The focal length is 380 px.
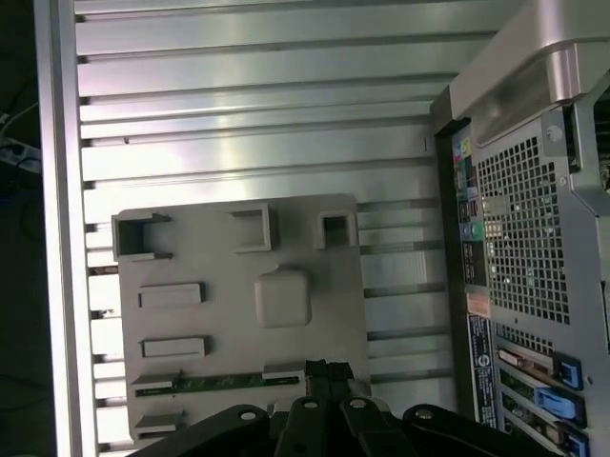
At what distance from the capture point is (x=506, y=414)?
31.3 centimetres

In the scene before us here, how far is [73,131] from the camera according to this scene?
13.64 inches

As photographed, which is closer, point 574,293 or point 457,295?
point 574,293

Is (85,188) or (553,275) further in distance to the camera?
(85,188)

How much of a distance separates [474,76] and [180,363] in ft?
1.075

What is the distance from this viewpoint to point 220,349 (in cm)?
33.4

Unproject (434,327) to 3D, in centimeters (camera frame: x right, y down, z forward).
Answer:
(12.1, 8.6, 34.8)

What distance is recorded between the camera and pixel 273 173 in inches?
13.76

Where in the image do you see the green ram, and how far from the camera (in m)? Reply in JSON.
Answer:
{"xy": [220, 384], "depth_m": 0.320}

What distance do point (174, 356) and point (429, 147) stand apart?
297 millimetres

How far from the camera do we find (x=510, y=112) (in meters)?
0.247

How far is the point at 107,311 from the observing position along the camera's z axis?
34.6cm

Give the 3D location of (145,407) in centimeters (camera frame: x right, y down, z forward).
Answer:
(-13.9, 15.4, 33.0)

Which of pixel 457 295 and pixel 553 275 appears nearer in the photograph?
pixel 553 275

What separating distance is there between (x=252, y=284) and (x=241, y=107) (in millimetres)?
164

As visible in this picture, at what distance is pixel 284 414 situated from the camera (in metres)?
0.112

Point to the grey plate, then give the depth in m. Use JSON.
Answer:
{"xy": [319, 325], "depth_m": 0.339}

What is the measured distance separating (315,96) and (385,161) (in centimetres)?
8.9

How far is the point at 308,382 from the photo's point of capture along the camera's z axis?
0.141 meters
